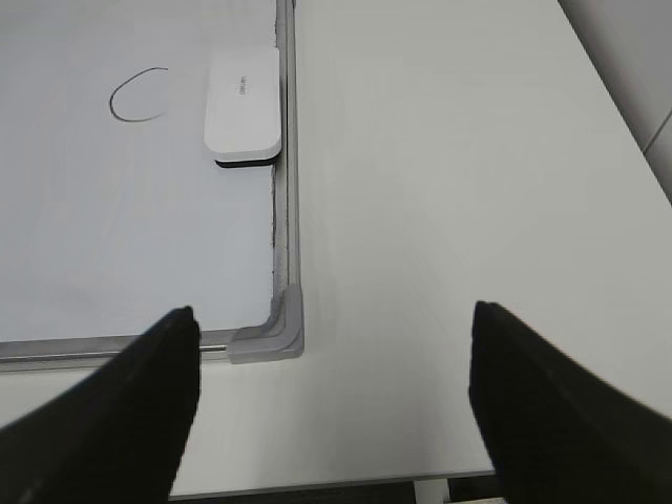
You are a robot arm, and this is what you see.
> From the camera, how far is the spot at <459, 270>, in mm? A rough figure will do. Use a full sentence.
The spot at <459, 270> is at a depth of 371 mm.
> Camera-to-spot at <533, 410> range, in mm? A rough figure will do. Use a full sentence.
Measured from the camera, the spot at <533, 410> is 89 mm away.
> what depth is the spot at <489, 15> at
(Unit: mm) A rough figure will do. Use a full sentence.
The spot at <489, 15> sits 546 mm from the camera.
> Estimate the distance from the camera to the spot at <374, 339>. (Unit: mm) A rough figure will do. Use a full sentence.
From the lens, the spot at <374, 339> is about 342 mm away.
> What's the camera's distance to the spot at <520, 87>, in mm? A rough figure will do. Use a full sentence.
By my estimate, the spot at <520, 87> is 481 mm from the camera.
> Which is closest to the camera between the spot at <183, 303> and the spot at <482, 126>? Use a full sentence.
When the spot at <183, 303> and the spot at <482, 126> are compared by distance to the camera, the closer is the spot at <183, 303>.
